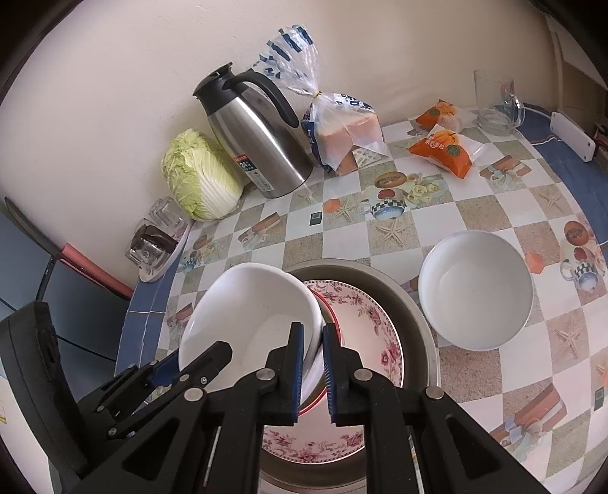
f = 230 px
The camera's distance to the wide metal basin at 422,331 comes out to 16.4 cm.
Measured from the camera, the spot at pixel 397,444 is 4.4 cm away.
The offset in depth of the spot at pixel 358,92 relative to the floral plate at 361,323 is 15.7 cm.
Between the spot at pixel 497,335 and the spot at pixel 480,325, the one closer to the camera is the spot at pixel 497,335.
